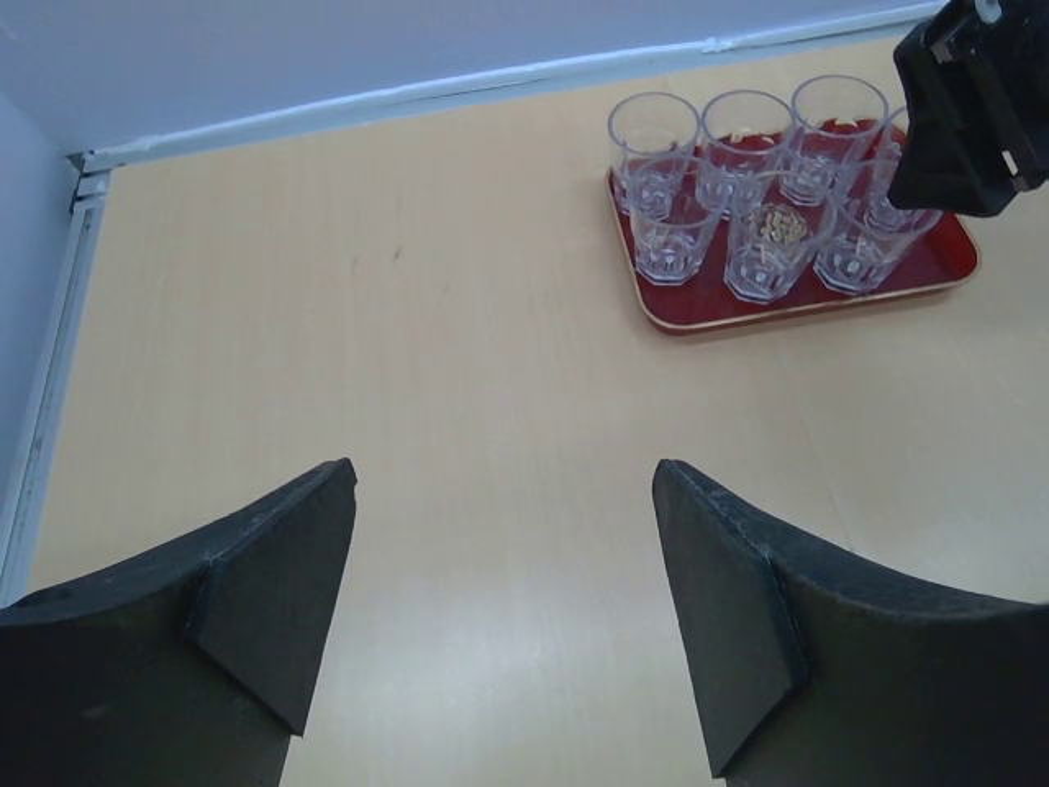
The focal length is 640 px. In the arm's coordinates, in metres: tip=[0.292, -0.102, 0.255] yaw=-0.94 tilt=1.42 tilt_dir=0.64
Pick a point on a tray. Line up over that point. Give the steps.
Tray: pixel (708, 310)
Going straight down, the gripper lands at: (552, 651)
Error right in the picture ≈ 0.116 m
Error up in the picture ≈ 0.221 m
Picture right, in the arm's axes = (cos(yaw), sin(yaw)) = (cos(-0.94), sin(-0.94)) = (0.590, -0.808)
Picture up, in the arm's axes = (-sin(yaw), cos(yaw)) = (0.808, 0.590)
Move = error right · picture right + error up · picture up = 0.116 · (0.590, -0.808) + 0.221 · (0.808, 0.590) = (0.247, 0.037) m
Goal = tip + move = (0.292, -0.102) + (0.247, 0.037) = (0.539, -0.065) m
Distance to move = √(0.247² + 0.037²) = 0.250 m
Lined up to begin with (within 0.02 m)? 0.250 ≥ 0.02, so no
